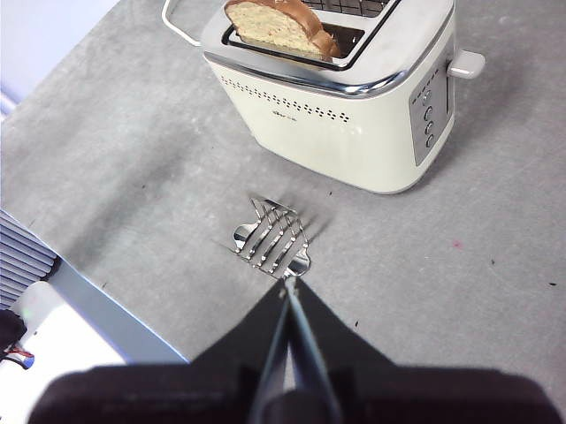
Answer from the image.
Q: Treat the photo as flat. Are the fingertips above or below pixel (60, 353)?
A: above
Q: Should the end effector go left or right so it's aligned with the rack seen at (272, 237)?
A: left
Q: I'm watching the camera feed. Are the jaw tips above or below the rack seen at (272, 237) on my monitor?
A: below
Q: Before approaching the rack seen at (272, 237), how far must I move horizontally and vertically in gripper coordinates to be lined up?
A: 0.022 m to the left / 0.138 m down
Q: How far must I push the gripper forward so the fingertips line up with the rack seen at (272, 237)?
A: 0.345 m
